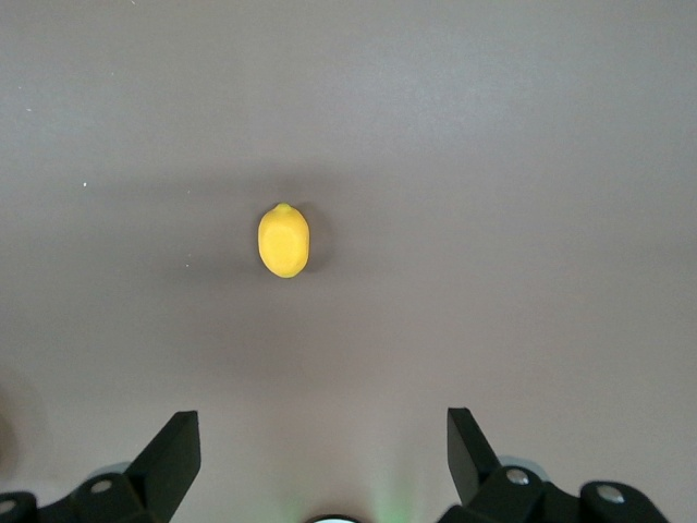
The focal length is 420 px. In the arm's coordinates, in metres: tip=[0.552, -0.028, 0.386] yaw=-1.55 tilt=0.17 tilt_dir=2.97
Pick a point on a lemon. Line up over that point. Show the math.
Lemon: at (284, 231)
Spot straight below the gripper: (349, 223)
Gap right in the image: about -0.074 m
Gap up in the image: about 0.002 m
Image right, in the arm's axes = (cos(yaw), sin(yaw)) = (cos(-1.55), sin(-1.55)) = (0.021, -1.000)
Image up, in the arm's axes = (-sin(yaw), cos(yaw)) = (1.000, 0.021)
Move = gap right * image right + gap up * image up = -0.074 * (0.021, -1.000) + 0.002 * (1.000, 0.021) = (0.000, 0.074) m
New position = tip + move = (0.552, -0.028) + (0.000, 0.074) = (0.552, 0.046) m
Length of the move = sqrt(0.000^2 + 0.074^2) = 0.074 m
Lined up before the move (within 0.02 m)? 0.074 >= 0.02, so no
